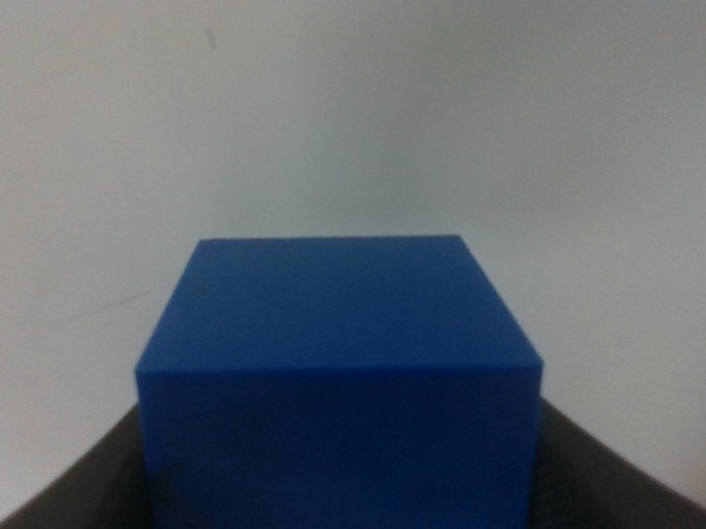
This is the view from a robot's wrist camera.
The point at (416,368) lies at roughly 0.10 m from the camera.
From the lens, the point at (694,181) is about 0.18 m away.
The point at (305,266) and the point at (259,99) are 0.05 m apart.
